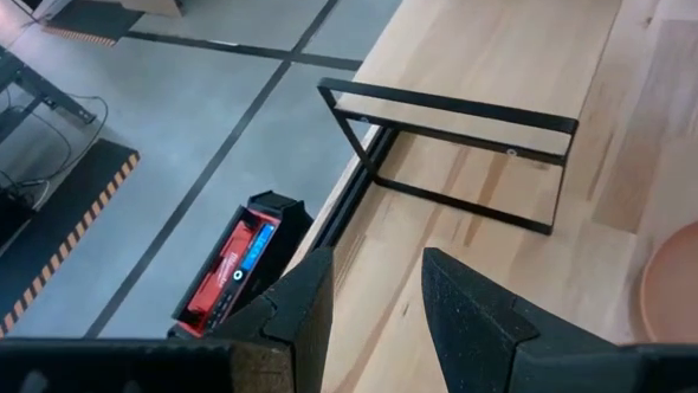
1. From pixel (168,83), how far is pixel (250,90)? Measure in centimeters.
71.7 centimeters
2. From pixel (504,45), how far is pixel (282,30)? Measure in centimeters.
223.8 centimeters
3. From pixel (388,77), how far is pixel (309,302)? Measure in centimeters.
31.3 centimeters
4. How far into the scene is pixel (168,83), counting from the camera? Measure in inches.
96.9 inches
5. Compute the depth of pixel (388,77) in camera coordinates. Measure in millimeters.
353 millimeters
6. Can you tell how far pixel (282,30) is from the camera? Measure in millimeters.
2313 millimeters
